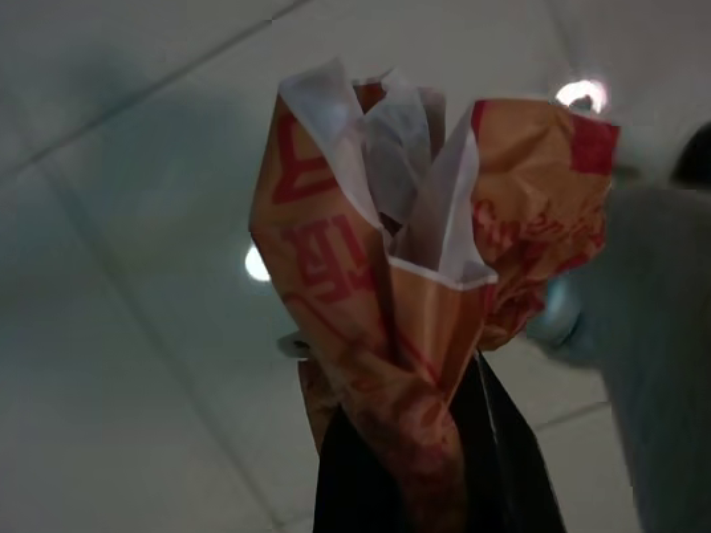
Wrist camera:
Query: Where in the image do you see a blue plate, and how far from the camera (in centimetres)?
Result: There isn't a blue plate in this view.
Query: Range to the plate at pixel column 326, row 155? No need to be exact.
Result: I don't see any plate in this image.
Query: How far into the scene is the spot at pixel column 362, row 367, counting from the camera? No need to be exact.
Result: 7 centimeters
Query: Looking at this photo, what's the depth of the crumpled orange-and-red paper wrapper at pixel column 410, row 268? No need to be exact.
Result: 6 centimeters
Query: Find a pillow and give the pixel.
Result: I don't see the pillow anywhere in the frame.
